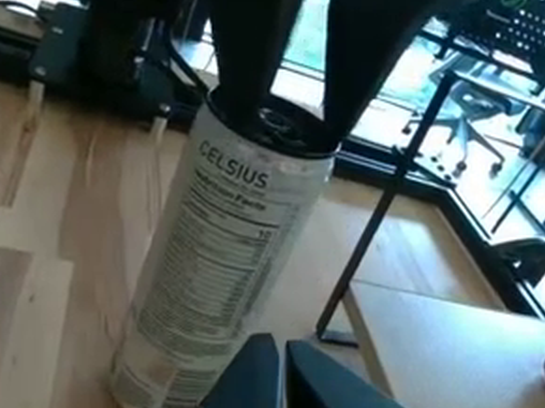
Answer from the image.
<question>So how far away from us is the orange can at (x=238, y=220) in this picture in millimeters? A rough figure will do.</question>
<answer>can't see any orange can</answer>
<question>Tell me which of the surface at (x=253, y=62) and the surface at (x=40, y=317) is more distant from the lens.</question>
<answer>the surface at (x=40, y=317)</answer>
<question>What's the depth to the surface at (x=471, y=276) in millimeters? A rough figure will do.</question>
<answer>around 556 mm</answer>
